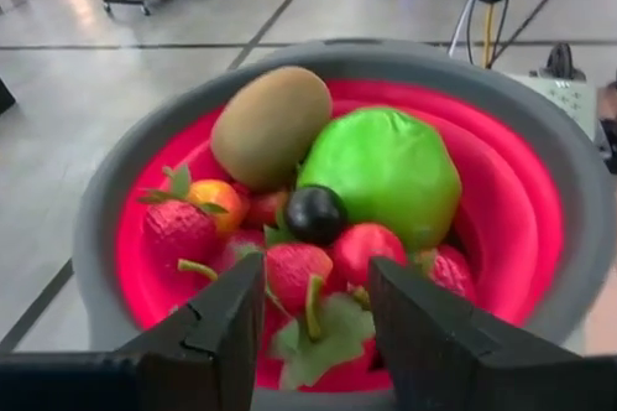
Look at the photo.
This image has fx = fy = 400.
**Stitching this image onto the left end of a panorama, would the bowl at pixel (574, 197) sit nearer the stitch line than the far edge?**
yes

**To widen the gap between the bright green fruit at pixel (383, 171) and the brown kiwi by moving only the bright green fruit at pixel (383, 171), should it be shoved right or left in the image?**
right

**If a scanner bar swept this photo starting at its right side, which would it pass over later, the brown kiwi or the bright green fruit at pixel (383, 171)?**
the brown kiwi

